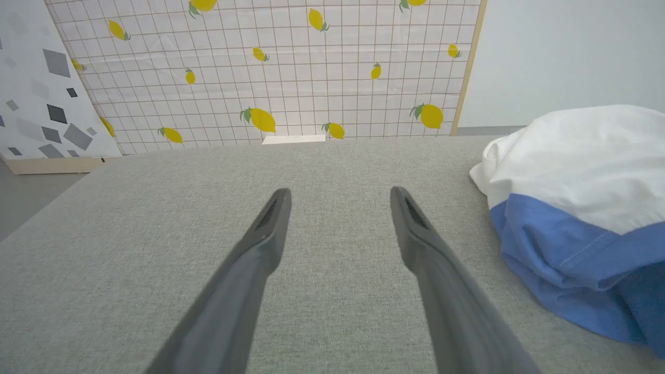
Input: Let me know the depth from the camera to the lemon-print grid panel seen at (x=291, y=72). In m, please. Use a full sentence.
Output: As far as I can tell, the lemon-print grid panel seen at (x=291, y=72) is 0.802 m from the camera.
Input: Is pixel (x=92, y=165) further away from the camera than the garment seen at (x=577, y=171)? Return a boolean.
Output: true
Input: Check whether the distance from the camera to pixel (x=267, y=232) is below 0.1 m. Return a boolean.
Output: true
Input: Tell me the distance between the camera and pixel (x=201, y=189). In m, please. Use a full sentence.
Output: In this image, the depth of pixel (x=201, y=189) is roughly 0.296 m.
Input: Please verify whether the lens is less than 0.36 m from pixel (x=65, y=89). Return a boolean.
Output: false
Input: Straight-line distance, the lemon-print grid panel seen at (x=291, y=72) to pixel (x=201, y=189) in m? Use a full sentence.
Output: The estimated distance from pixel (x=201, y=189) to the lemon-print grid panel seen at (x=291, y=72) is 0.614 m.
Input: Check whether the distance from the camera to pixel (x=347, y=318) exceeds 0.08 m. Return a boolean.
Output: true
